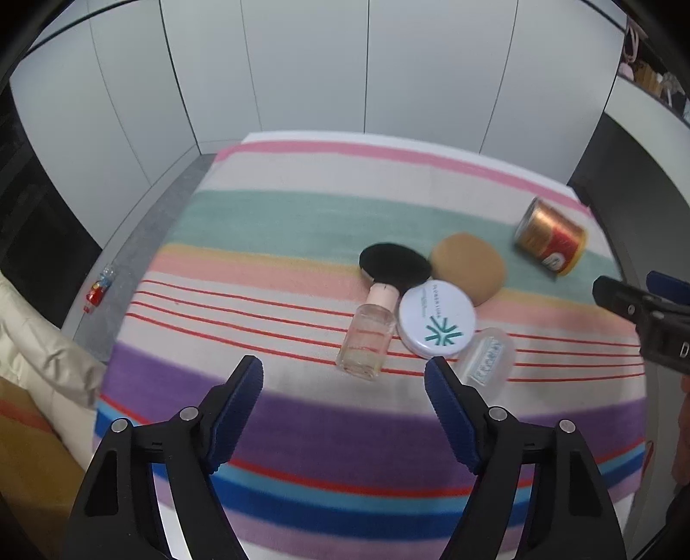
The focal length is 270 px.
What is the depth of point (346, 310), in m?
0.191
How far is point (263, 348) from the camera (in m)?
0.175
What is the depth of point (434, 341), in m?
0.162
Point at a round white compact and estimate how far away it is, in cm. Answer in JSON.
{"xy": [437, 319], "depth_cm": 16.9}
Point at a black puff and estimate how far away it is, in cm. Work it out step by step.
Location: (395, 262)
Endpoints: (363, 249), (423, 282)
Size in the image = √((423 - 363)² + (282 - 249)²) = 68 px
Physical size ≈ 5.1 cm
Distance from the camera = focal length · physical size / size in the image = 270 · 5.1 / 68 = 20.2 cm
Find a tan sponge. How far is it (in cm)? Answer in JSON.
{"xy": [469, 267], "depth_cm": 19.3}
